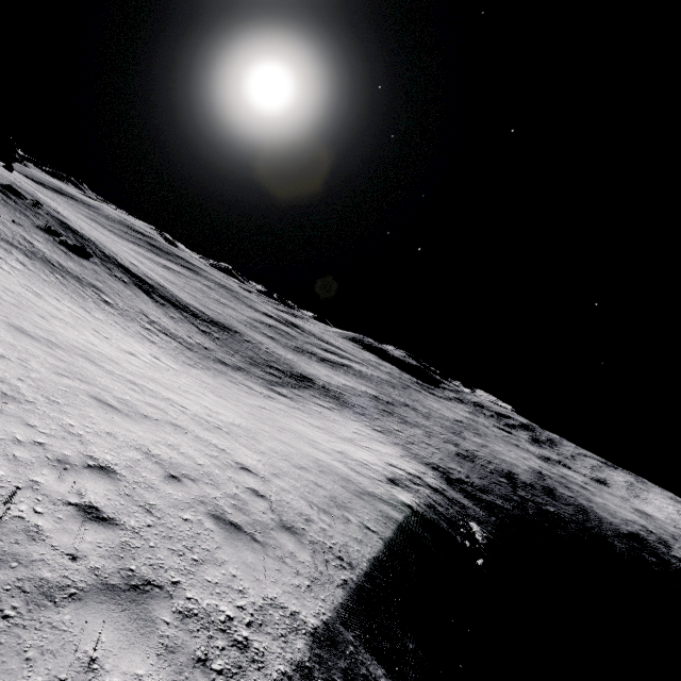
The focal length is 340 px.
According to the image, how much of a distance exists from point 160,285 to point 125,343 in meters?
31.6

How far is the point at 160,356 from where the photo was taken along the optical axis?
2089cm

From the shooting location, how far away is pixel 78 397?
23.4 ft

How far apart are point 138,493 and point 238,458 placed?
437 centimetres

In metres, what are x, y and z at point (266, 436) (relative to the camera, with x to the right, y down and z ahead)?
(-3.13, 4.07, 14.40)

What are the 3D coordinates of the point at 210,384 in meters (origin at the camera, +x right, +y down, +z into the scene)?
(-8.37, 2.83, 21.86)

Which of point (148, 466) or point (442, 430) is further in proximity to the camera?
point (442, 430)

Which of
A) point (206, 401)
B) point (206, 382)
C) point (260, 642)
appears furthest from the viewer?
point (206, 382)

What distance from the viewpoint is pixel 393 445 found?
1363 inches

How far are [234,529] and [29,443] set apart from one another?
3.36m

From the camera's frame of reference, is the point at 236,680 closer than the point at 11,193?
Yes

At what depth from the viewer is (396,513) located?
14.9 metres

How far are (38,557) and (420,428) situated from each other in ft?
172

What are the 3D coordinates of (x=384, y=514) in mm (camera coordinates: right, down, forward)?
(1762, 6942, 13586)

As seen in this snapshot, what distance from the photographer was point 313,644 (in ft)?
15.6

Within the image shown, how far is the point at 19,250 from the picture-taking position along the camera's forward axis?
22172mm

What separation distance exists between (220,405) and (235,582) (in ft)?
39.2

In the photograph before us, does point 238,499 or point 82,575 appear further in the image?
point 238,499

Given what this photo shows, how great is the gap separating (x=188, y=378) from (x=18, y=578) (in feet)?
58.3

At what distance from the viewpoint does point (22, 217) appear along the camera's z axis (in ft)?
96.6

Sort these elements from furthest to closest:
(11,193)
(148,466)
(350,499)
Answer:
1. (11,193)
2. (350,499)
3. (148,466)

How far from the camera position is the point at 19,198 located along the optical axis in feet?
109

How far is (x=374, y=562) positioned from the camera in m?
8.91
